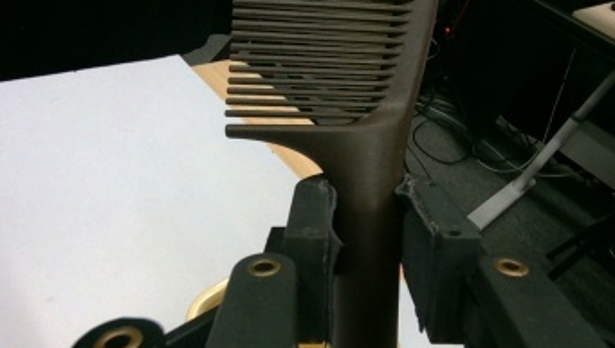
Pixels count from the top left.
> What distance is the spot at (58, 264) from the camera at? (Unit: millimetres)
289
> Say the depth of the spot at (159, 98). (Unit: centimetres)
44.4
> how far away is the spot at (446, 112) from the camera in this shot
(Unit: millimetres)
1818
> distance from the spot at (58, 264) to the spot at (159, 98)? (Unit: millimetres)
215
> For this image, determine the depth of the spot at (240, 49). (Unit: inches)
3.7
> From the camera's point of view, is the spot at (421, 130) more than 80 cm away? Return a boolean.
true
